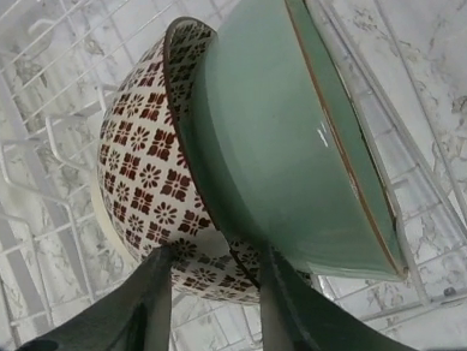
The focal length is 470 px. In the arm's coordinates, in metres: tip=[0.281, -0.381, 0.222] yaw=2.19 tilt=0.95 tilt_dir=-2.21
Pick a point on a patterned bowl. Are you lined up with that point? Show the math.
Patterned bowl: pixel (149, 172)
Spot straight below the gripper: (216, 257)
Gap right in the picture ≈ -0.020 m
Gap up in the picture ≈ 0.027 m
Picture right, in the arm's axes = (cos(yaw), sin(yaw)) = (cos(2.19), sin(2.19)) = (-0.580, 0.814)
Picture up, in the arm's axes = (-sin(yaw), cos(yaw)) = (-0.814, -0.580)
Move = gap right × picture right + gap up × picture up = -0.020 × (-0.580, 0.814) + 0.027 × (-0.814, -0.580) = (-0.010, -0.032) m
Goal = tip + move = (0.281, -0.381) + (-0.010, -0.032) = (0.271, -0.413) m
Length of the move = √((-0.010)² + (-0.032)²) = 0.034 m
Lined up (within 0.02 m)? 0.034 ≥ 0.02, so no
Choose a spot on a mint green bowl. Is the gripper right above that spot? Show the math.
Mint green bowl: pixel (293, 137)
Spot straight below the gripper: (216, 257)
Gap right in the picture ≈ 0.026 m
Gap up in the picture ≈ 0.035 m
Picture right, in the arm's axes = (cos(yaw), sin(yaw)) = (cos(2.19), sin(2.19)) = (-0.580, 0.814)
Picture up, in the arm's axes = (-sin(yaw), cos(yaw)) = (-0.814, -0.580)
Move = gap right × picture right + gap up × picture up = 0.026 × (-0.580, 0.814) + 0.035 × (-0.814, -0.580) = (-0.044, 0.001) m
Goal = tip + move = (0.281, -0.381) + (-0.044, 0.001) = (0.237, -0.380) m
Length of the move = √((-0.044)² + 0.001²) = 0.044 m
Lined up (within 0.02 m)? 0.044 ≥ 0.02, so no
